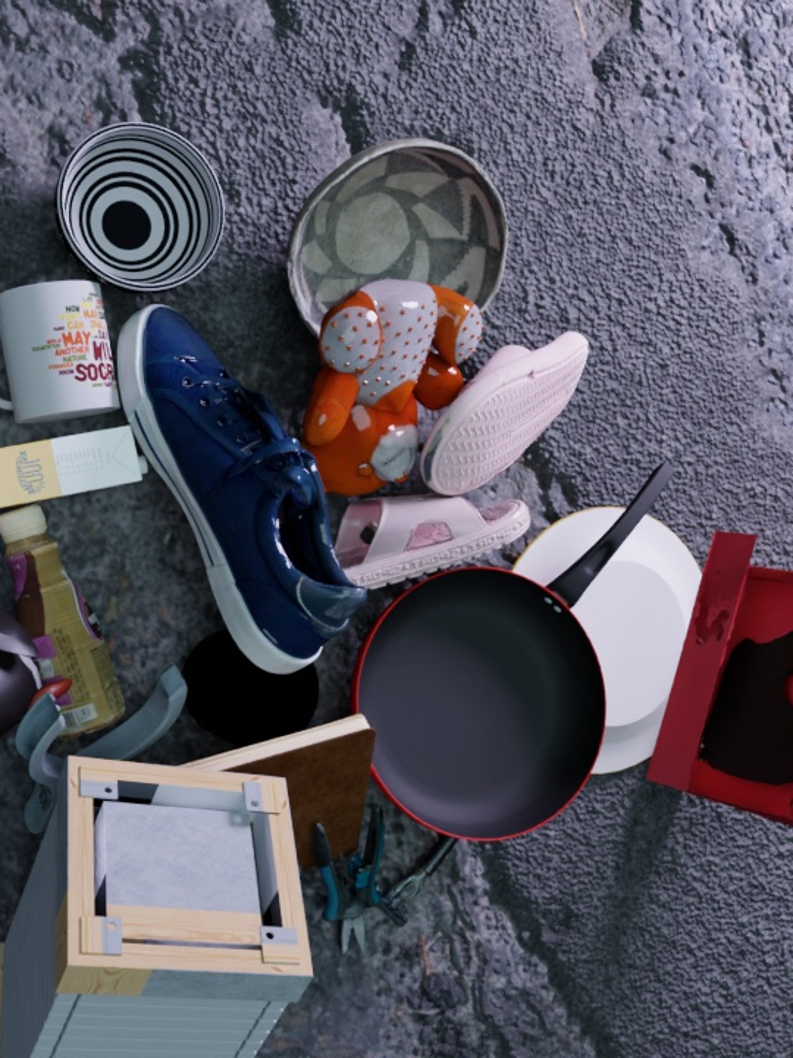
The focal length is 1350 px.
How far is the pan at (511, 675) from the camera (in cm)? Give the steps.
Opposite edges: (667, 464), (397, 808)
True size across the view ≈ 34.7 cm
Size in pixels = √((667 − 397)² + (808 − 464)²) = 437 px
Depth = focal length × true size / size in pixels = 1350 × 34.7 / 437 = 107.2 cm
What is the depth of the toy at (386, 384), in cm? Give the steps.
Opposite edges: (375, 280), (375, 490)
True size across the view ≈ 15.7 cm
Size in pixels = 490 − 280 = 210 px
Depth = focal length × true size / size in pixels = 1350 × 15.7 / 210 = 100.9 cm
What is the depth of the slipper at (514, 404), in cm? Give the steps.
Opposite edges: (578, 332), (429, 488)
True size across the view ≈ 17.0 cm
Size in pixels = √((578 − 429)² + (488 − 332)²) = 216 px
Depth = focal length × true size / size in pixels = 1350 × 17.0 / 216 = 106.2 cm
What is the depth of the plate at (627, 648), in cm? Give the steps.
Opposite edges: (558, 520), (650, 757)
True size across the view ≈ 21.7 cm
Size in pixels = √((650 − 558)² + (757 − 520)²) = 254 px
Depth = focal length × true size / size in pixels = 1350 × 21.7 / 254 = 115.3 cm
